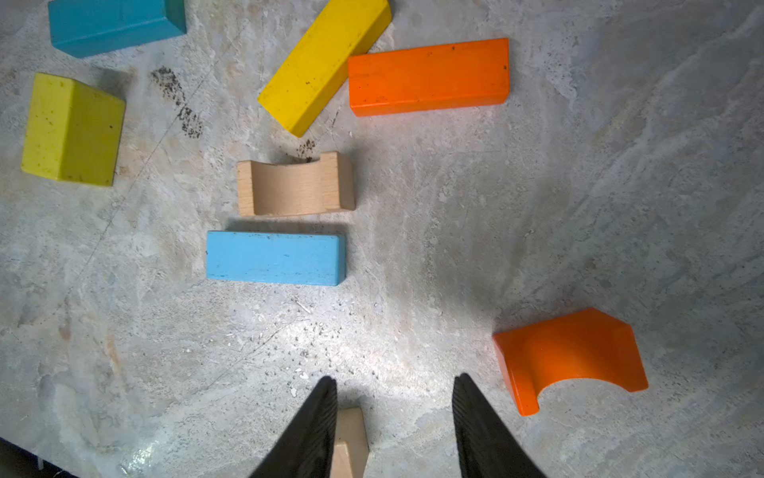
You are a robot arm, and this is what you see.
**Suppose the lens faces south horizontally: is the orange arch more to the east or west of the image centre?**
west

**If the orange arch were dragged vertically to the bottom of the photo, would the bottom-right quarter contain it?**
yes

**Working up from the photo's lower edge, would the long yellow bar at (348, 25) be met later than the orange arch?**
yes

